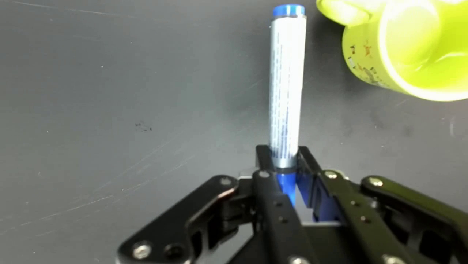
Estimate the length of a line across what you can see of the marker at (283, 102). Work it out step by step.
Physical size ≈ 1.7 cm
Opposite edges: (269, 102), (300, 104)
Apparent size = √((300 − 269)² + (104 − 102)²) = 31 px
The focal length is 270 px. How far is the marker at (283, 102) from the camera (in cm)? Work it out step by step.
Depth = focal length × physical size ÷ apparent size = 270 × 1.7 ÷ 31 = 14.8 cm
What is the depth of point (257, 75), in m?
0.27
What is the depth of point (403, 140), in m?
0.27
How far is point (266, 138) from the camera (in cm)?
29.0
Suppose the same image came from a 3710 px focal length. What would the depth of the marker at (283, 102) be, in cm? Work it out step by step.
Depth = focal length × physical size ÷ apparent size = 3710 × 1.7 ÷ 31 = 203.5 cm
